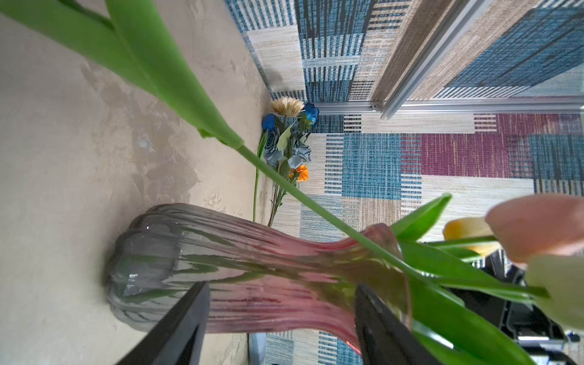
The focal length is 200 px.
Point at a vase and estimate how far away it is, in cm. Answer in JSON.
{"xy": [283, 282], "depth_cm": 14.5}
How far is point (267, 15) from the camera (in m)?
0.40
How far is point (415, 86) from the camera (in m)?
0.49
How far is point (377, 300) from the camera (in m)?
0.08
